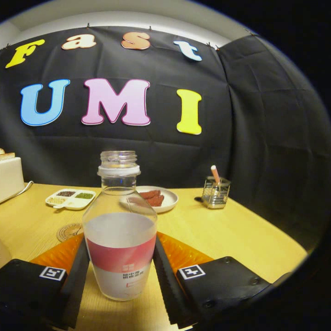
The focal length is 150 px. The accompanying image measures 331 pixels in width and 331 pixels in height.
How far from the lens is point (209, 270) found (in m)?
0.069

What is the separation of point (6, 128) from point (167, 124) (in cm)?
95.6

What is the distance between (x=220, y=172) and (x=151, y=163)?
45.1 cm

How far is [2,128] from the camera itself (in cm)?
46.7

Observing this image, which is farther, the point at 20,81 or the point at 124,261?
the point at 20,81

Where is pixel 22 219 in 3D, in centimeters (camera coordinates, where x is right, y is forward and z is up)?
(-35.8, 23.2, -16.5)

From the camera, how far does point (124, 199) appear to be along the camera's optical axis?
10.2cm

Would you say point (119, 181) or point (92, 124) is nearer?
point (119, 181)

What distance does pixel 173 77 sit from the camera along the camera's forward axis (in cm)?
74.9

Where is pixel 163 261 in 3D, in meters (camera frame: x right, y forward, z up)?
(0.005, 0.090, -0.079)

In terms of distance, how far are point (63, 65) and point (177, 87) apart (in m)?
0.693

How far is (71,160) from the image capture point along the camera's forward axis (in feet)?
2.131

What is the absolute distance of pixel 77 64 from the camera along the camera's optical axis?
0.566m

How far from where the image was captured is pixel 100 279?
0.094 metres

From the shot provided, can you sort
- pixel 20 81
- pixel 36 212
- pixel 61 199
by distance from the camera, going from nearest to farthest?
pixel 36 212 < pixel 61 199 < pixel 20 81

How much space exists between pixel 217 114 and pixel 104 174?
92.5cm

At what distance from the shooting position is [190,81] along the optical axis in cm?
78.2

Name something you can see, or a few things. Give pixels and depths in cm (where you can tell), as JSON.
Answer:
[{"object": "wire holder", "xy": [216, 193]}, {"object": "wooden table", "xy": [238, 234], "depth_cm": 32.6}, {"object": "round coaster", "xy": [69, 231], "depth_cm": 22.3}, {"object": "divided white tray", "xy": [71, 199], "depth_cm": 36.8}]
